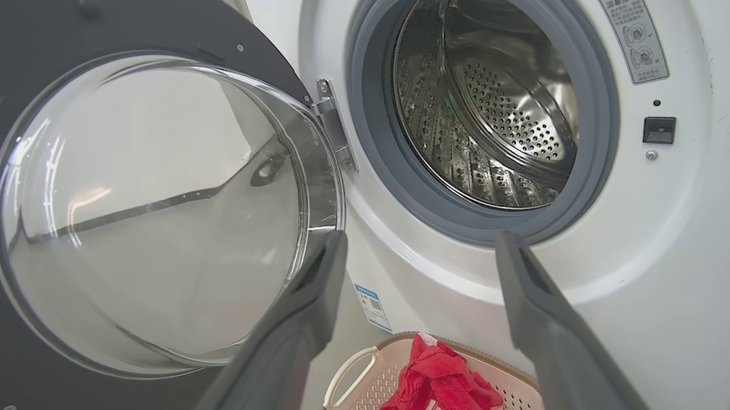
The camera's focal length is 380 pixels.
the depth at the surface at column 631, row 86? (Unit: mm)
Answer: about 254 millimetres
Give the depth of the surface at column 725, row 146 relative to the camera. (Unit: mm)
Answer: about 217 millimetres
What's the camera's distance to the surface at column 157, row 121? (Unit: mm)
Answer: about 379 millimetres
Need depth of the surface at column 480, row 36 from the camera. (Unit: mm)
Answer: about 603 millimetres
Which is the far one, the surface at column 120, row 169 or the surface at column 682, row 41?
Answer: the surface at column 120, row 169
distance camera the surface at column 163, row 54
(Unit: mm)
Answer: about 365 millimetres
Please determine how far apart the surface at column 163, row 54 and the surface at column 725, row 146 are. (Unit: mm)
Answer: about 465 millimetres
